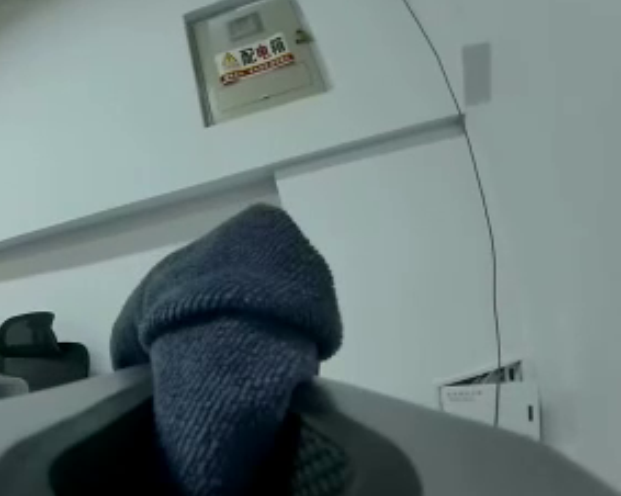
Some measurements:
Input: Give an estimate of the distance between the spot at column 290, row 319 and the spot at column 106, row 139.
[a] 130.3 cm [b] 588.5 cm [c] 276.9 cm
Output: [a] 130.3 cm
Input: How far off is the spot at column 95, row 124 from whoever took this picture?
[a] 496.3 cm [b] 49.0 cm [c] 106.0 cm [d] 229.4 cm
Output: [c] 106.0 cm
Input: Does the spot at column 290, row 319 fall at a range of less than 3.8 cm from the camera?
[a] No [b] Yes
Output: [a] No
